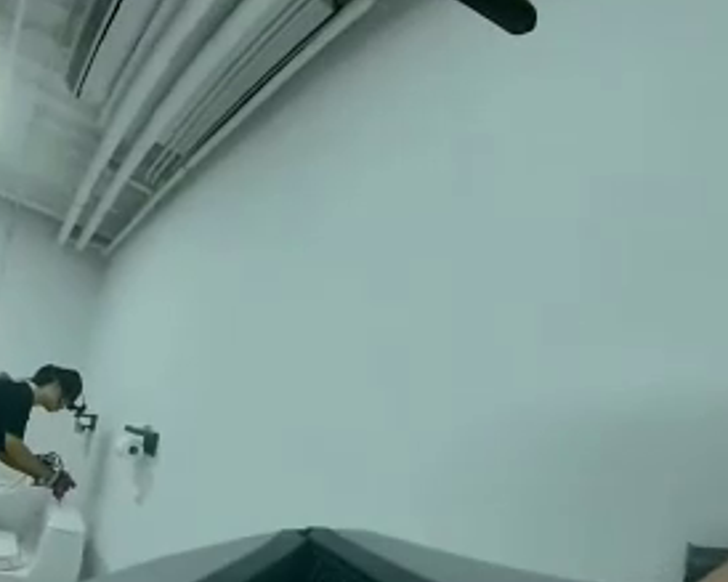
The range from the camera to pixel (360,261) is 37 in.
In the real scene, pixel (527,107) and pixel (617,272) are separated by 16 in, point to point.
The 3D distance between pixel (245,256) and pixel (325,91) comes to 26 in.
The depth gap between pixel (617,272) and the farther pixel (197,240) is 47 in.
